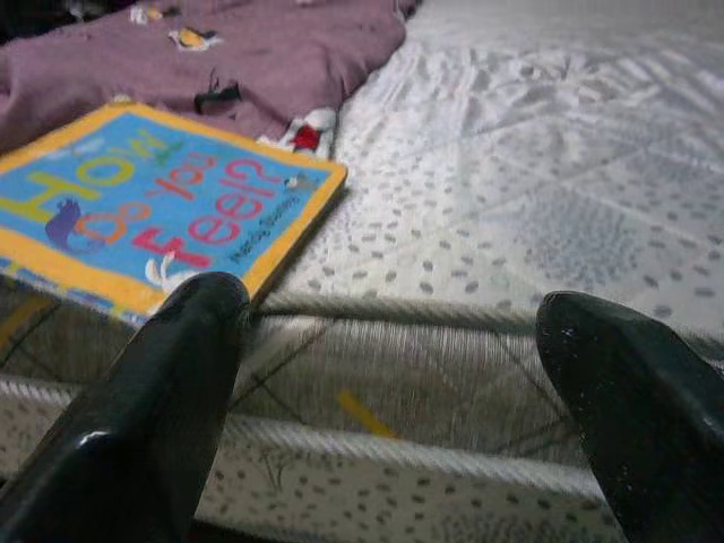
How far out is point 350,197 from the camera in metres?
0.309

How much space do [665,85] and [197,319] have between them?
58.8 cm

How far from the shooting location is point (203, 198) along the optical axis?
27.0cm

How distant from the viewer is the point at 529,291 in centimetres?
22.4

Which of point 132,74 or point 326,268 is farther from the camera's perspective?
point 132,74

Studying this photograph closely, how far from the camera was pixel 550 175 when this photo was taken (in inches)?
12.74

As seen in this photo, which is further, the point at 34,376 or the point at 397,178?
the point at 397,178

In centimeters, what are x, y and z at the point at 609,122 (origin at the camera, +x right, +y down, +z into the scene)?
(21.8, -13.2, 40.6)

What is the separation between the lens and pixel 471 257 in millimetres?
248

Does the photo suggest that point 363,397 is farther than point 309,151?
No

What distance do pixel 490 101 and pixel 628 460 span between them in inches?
17.84

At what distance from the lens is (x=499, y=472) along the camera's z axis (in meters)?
0.213

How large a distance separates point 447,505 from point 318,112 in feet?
0.995

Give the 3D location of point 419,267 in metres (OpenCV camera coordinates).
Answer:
(0.029, -0.002, 0.242)

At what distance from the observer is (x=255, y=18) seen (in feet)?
2.704

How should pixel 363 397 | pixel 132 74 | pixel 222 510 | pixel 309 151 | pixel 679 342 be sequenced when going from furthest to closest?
pixel 132 74 > pixel 309 151 > pixel 222 510 > pixel 363 397 > pixel 679 342

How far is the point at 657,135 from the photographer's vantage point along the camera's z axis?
378mm

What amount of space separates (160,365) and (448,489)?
0.206 metres

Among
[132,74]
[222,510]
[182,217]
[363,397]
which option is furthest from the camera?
[132,74]

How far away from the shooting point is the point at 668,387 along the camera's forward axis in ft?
0.201

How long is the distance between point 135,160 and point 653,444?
1.012 ft

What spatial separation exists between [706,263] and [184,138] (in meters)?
0.324

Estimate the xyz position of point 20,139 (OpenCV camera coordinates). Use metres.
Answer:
(-0.214, -0.082, 0.286)
